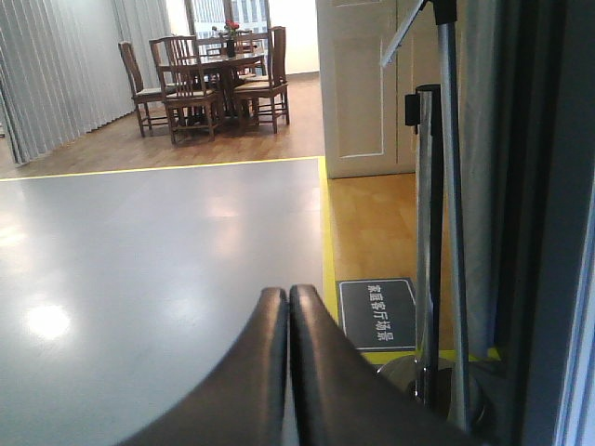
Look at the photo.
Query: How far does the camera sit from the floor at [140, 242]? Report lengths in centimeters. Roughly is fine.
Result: Looks like 238 cm.
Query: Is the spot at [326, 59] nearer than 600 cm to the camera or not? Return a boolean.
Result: True
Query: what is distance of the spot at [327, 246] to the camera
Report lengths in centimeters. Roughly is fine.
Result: The depth is 209 cm.
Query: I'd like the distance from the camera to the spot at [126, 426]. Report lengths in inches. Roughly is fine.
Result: It's 48 in away.
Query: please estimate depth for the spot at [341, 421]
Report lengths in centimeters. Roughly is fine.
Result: Depth: 6 cm.
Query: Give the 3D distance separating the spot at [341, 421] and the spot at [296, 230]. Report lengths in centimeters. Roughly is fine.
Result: I get 223 cm.
